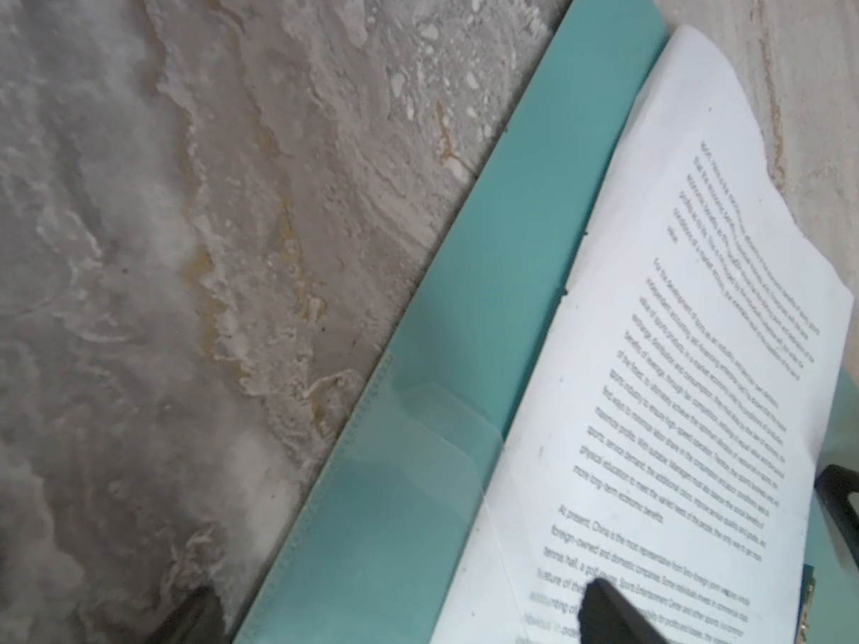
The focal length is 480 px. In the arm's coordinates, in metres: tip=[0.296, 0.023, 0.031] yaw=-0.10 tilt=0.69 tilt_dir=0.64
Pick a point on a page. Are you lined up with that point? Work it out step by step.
Page: at (648, 488)
Going straight down, the gripper lands at: (347, 565)
Error right in the image ≈ 0.119 m
Error up in the image ≈ -0.002 m
Image right, in the arm's axes = (cos(yaw), sin(yaw)) = (cos(-0.10), sin(-0.10)) = (0.995, -0.100)
Image up, in the arm's axes = (-sin(yaw), cos(yaw)) = (0.100, 0.995)
Move = error right × image right + error up × image up = 0.119 × (0.995, -0.100) + (-0.002) × (0.100, 0.995) = (0.118, -0.014) m
Target = tip + move = (0.296, 0.023) + (0.118, -0.014) = (0.414, 0.009) m
Distance to move = √(0.118² + (-0.014)²) = 0.119 m
Lined up (within 0.02 m)? 0.119 ≥ 0.02, so no
